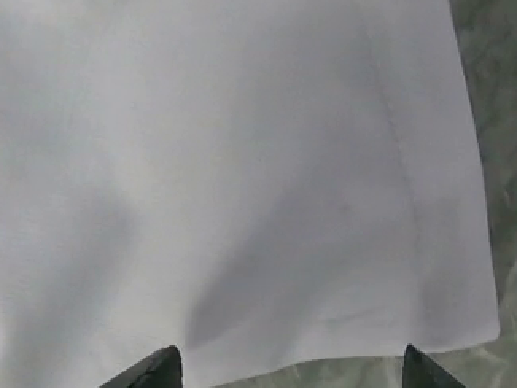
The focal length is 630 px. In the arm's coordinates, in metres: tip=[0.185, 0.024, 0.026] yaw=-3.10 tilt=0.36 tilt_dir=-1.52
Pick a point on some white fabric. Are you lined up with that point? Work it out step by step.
White fabric: at (96, 140)
Going straight down, the gripper lands at: (293, 320)
Gap right in the image ~ -0.044 m
Gap up in the image ~ 0.049 m
Image right, in the arm's axes = (cos(yaw), sin(yaw)) = (cos(-3.10), sin(-3.10)) = (-0.999, -0.042)
Image up, in the arm's axes = (-sin(yaw), cos(yaw)) = (0.042, -0.999)
Move = gap right * image right + gap up * image up = -0.044 * (-0.999, -0.042) + 0.049 * (0.042, -0.999) = (0.046, -0.047) m
New position = tip + move = (0.185, 0.024) + (0.046, -0.047) = (0.231, -0.023) m
Distance to move = sqrt(0.046**2 + (-0.047)**2) = 0.066 m
Lined up (within 0.02 m)? 0.066 >= 0.02, so no
